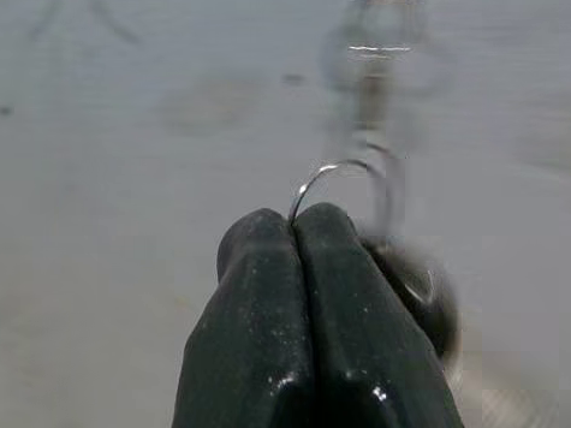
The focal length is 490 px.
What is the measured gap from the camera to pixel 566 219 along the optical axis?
0.369 meters

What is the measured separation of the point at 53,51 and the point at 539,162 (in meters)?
0.376

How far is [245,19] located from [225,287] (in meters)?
0.309

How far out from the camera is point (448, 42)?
1.067 feet

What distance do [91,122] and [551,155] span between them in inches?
13.81

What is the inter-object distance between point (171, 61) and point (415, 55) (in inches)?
6.96

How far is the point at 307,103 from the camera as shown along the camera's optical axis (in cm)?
35.7

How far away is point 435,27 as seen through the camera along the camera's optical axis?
0.322m

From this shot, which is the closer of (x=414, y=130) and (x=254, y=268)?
(x=254, y=268)

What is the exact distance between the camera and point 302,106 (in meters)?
0.358

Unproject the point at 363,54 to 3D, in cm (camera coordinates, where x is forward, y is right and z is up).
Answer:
(33.5, 5.3, 10.9)

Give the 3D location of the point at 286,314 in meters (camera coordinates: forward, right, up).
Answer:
(0.065, 0.000, -0.013)

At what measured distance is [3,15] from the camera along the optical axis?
0.369m

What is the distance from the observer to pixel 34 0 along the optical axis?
359 millimetres

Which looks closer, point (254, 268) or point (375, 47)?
point (254, 268)

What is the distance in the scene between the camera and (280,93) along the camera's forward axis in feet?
1.174

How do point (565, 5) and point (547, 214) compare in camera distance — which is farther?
point (547, 214)
